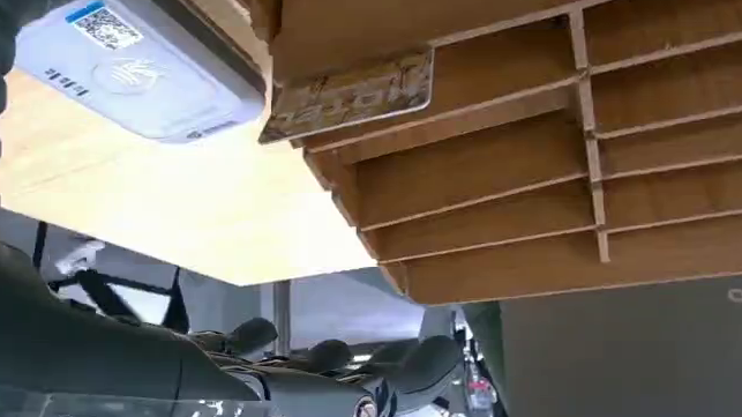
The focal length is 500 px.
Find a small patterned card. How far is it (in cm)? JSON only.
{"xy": [349, 97], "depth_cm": 15.3}
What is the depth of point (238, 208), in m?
0.487
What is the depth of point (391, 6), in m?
0.166
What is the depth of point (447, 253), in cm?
26.0
